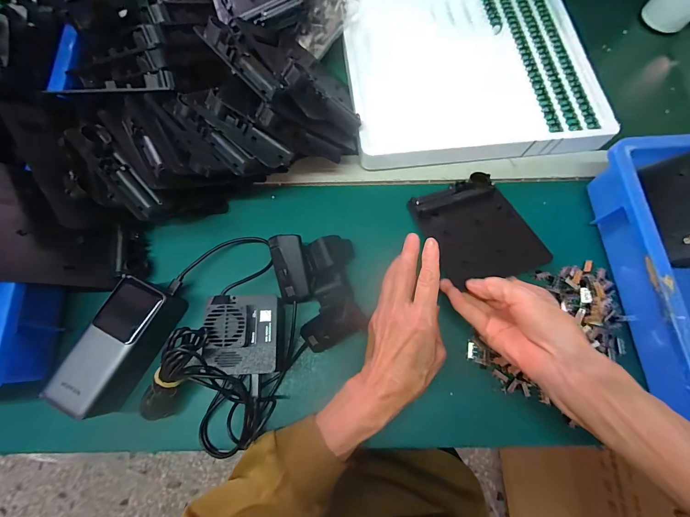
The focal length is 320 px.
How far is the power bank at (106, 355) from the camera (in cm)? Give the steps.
Edges: (158, 288), (69, 416)
True size ≈ 15.6 cm
Size in pixels = √((158 − 69)² + (416 − 288)²) = 156 px
Distance = focal length × true size / size in pixels = 320 × 15.6 / 156 = 32.0 cm
